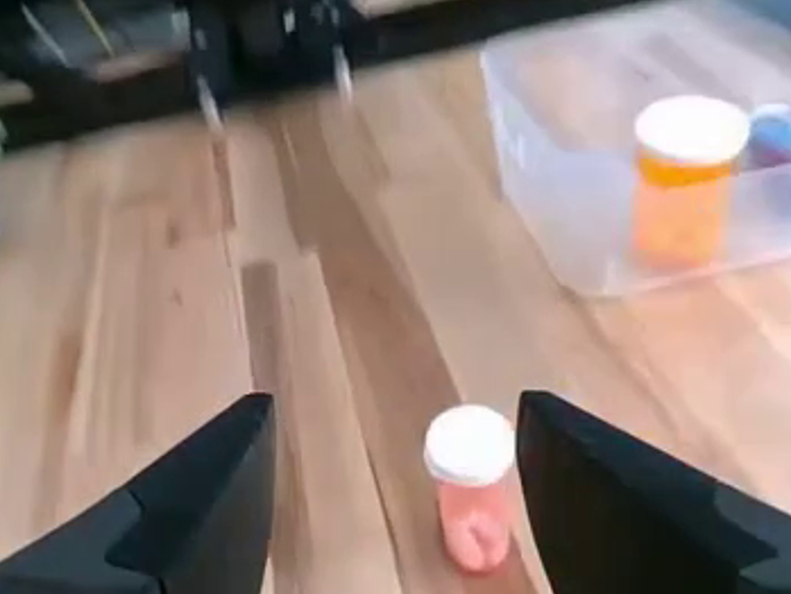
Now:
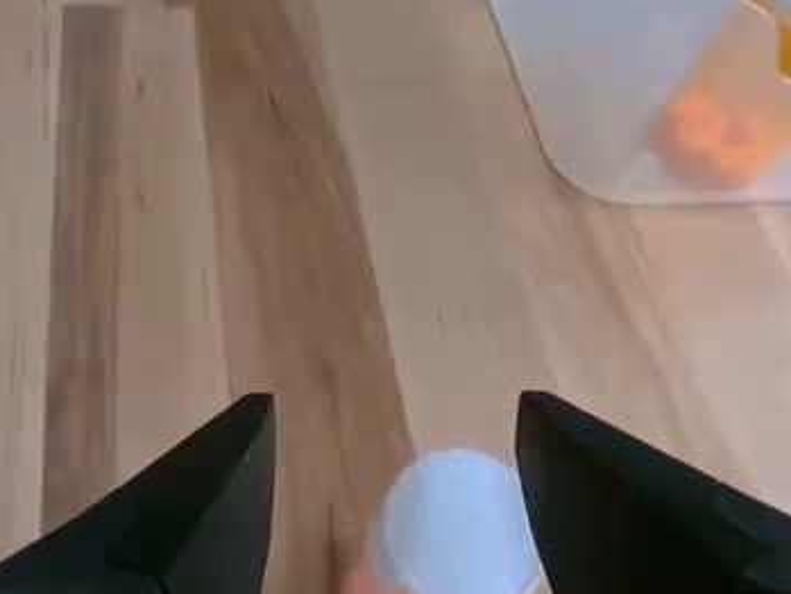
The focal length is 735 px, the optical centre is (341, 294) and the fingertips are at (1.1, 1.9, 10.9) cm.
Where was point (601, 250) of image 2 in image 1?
[603, 329]
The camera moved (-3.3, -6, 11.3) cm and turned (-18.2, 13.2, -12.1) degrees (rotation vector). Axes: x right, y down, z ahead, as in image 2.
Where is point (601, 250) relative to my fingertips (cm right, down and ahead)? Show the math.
In image 1: (603, 329)
Lens distortion: small
Corrected for the turn = (603, 329) rotated by (18.2, -13.2, 12.1) degrees = (440, 132)
Parallax in x = 440 - 601 = -161 px
Pixels from centre = 440 - 341 = 99 px
Depth = (focal length * move right - pixels from centre * move ahead) / parallax = (735 * (-3.3) - 99 * 11.3) / (-161) = (-2425.5 - 1118.7) / (-161) = -3544.2 / (-161) = 22.0 cm
Right of the camera = (x - centre x) * depth / focal length = (601 - 341) * 22.0 / 735 = 7.8 cm
Down from the camera = (y - centre y) * depth / focal length = (250 - 294) * 22.0 / 735 = -1.3 cm
Offset = (right, down, depth) - fingertips = (7.8, -1.3, 22.0) - (1.1, 1.9, 10.9) = (6.7, -3.2, 11.1) cm
Between the fingers? no
